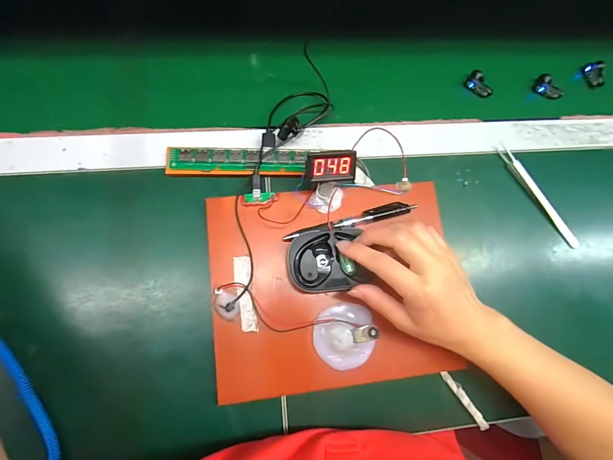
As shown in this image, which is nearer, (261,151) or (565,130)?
(261,151)

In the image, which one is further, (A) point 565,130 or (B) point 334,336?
(A) point 565,130

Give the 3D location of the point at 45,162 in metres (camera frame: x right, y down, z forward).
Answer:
(-0.274, -0.071, 0.345)

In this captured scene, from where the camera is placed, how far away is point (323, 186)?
1.138 ft

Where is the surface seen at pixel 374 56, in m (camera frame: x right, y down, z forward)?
(0.111, -0.285, 0.541)

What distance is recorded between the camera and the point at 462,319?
283mm

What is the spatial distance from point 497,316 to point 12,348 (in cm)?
45.3

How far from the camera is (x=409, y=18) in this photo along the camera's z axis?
504 mm

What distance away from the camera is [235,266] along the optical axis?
0.33 meters

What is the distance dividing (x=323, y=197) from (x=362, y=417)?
23.3 centimetres

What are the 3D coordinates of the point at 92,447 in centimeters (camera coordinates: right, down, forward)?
(-19.4, 19.7, 29.8)

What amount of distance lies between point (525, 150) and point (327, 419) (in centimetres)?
38.4

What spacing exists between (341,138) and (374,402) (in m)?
0.29

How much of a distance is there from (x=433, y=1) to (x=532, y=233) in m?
0.37

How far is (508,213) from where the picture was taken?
39.5 cm

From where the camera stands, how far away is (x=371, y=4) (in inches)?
19.08

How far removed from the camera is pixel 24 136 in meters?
0.35

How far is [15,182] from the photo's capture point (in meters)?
0.33

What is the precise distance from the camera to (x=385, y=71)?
0.56 m

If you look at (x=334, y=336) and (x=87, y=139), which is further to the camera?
(x=87, y=139)

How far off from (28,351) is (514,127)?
0.58 m

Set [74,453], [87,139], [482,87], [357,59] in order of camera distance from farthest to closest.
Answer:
[357,59] > [482,87] > [87,139] > [74,453]

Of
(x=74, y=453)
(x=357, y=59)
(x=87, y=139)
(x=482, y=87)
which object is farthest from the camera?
(x=357, y=59)
